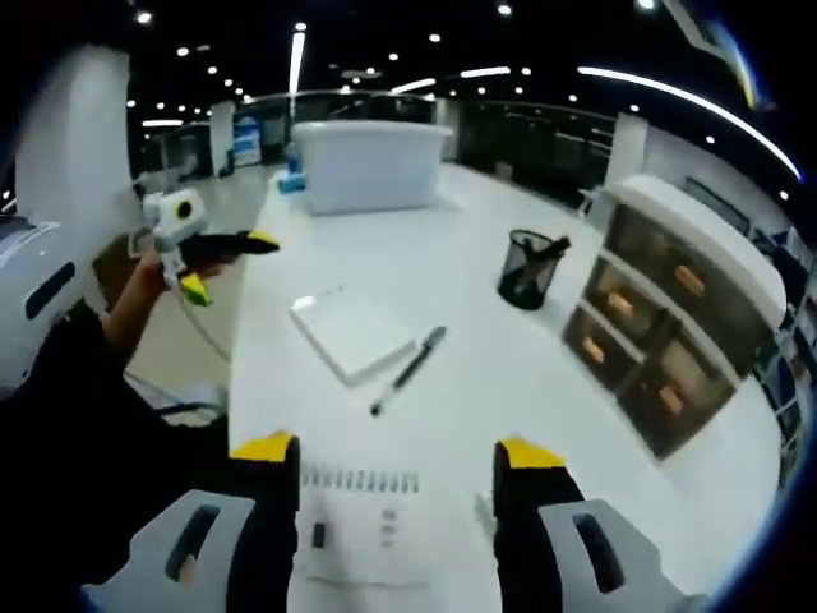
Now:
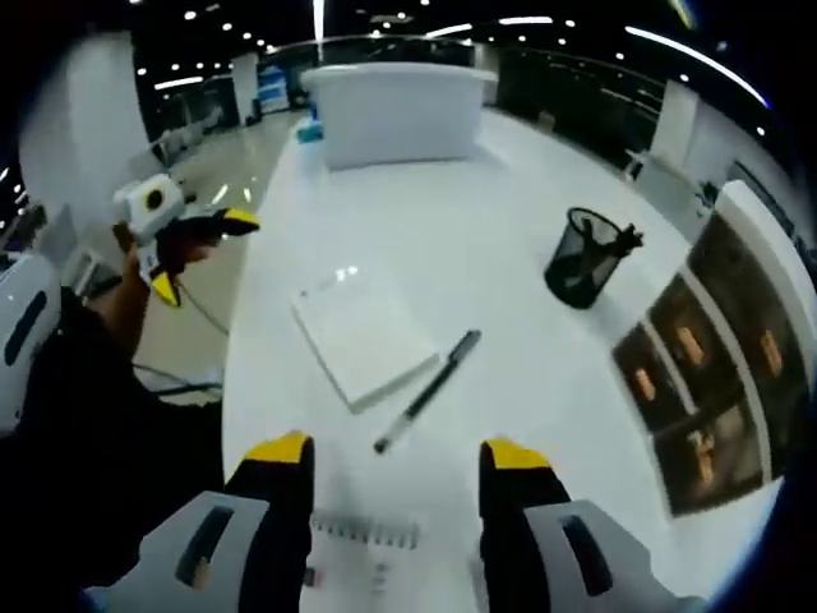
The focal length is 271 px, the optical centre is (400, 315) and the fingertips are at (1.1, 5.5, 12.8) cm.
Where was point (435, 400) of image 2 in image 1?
[417, 374]
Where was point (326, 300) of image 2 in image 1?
[320, 306]
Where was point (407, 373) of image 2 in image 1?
[391, 354]
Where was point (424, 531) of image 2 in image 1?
[424, 477]
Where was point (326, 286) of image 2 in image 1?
[318, 297]
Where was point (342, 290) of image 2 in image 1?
[333, 300]
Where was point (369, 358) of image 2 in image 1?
[359, 343]
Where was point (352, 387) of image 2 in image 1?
[348, 364]
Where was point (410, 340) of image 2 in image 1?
[391, 331]
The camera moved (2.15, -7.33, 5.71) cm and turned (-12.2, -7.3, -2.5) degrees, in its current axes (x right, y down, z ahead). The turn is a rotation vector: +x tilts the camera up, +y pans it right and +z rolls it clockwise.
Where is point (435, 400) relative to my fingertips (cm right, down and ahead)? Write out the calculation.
In image 1: (417, 374)
Lens distortion: small
With the camera's turn undone = (417, 374) rotated by (12.2, 7.3, 2.5) degrees = (450, 317)
Parallax in y = 317 − 400 = -83 px
Pixels from centre = 317 − 315 = 2 px
Depth = (focal length × move down − pixels from centre × move ahead) ÷ parallax = (271 × (-7.33) − 2 × 5.71) ÷ (-83) = (-1986.43 − 11.42) ÷ (-83) = -1997.85 ÷ (-83) = 24.1 cm
Right of the camera ≈ 3.3 cm
Down from the camera ≈ 7.9 cm
From the fingertips = (right, down, depth) − fingertips = (3.3, 7.9, 24.1) − (1.1, 5.5, 12.8) = (2.2, 2.4, 11.3) cm
Between the fingers? no
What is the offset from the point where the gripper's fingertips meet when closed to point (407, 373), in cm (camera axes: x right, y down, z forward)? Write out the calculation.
In image 1: (391, 354)
Lens distortion: small
With the camera's turn undone = (391, 354) rotated by (12.2, 7.3, 2.5) degrees = (425, 296)
Parallax in y = 296 − 373 = -77 px
Pixels from centre = 296 − 315 = -19 px
Depth = (focal length × move down − pixels from centre × move ahead) ÷ parallax = (271 × (-7.33) − (-19) × 5.71) ÷ (-77) = (-1986.43 − (-108.49)) ÷ (-77) = -1877.94 ÷ (-77) = 24.4 cm
Right of the camera = (x − centre x) × depth ÷ focal length = (407 − 400) × 24.4 ÷ 271 = 0.6 cm
Down from the camera = (y − centre y) × depth ÷ focal length = (373 − 315) × 24.4 ÷ 271 = 5.2 cm
From the fingertips = (right, down, depth) − fingertips = (0.6, 5.2, 24.4) − (1.1, 5.5, 12.8) = (-0.5, -0.3, 11.6) cm
Between the fingers? no
